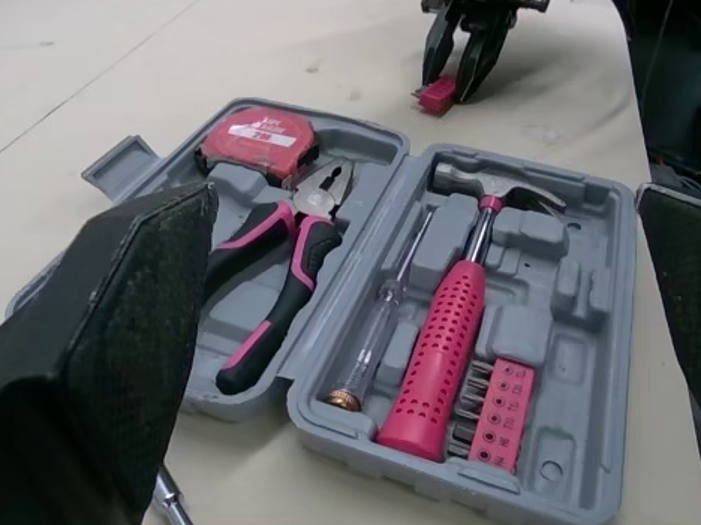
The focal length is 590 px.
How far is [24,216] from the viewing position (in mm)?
336

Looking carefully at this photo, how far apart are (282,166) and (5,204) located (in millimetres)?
158

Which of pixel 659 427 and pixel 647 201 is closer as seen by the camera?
pixel 647 201

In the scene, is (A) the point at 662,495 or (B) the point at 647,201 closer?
(B) the point at 647,201

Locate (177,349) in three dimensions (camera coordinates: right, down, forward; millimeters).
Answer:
(-24, 12, 84)

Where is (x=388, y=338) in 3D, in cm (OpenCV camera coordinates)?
(1.7, 3.3, 25.7)

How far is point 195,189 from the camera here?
0.096 metres

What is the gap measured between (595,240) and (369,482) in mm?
175

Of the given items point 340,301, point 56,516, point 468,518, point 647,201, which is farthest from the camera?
point 340,301

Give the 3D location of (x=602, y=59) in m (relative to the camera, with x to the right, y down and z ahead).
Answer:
(0.215, -0.174, 0.479)

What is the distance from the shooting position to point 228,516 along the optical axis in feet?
0.697

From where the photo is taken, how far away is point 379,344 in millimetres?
252

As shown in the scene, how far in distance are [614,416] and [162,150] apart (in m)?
0.306

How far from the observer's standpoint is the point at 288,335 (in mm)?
248

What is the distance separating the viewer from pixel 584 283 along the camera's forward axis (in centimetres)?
27.7

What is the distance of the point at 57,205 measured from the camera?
0.343 meters

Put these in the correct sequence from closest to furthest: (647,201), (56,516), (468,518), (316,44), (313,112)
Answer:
(56,516) → (647,201) → (468,518) → (313,112) → (316,44)

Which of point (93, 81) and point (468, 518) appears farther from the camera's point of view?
point (93, 81)

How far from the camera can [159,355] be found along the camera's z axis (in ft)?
0.252

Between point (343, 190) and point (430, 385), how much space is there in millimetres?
138

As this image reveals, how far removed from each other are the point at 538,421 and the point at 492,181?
146 millimetres

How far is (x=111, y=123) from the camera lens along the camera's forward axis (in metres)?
0.407
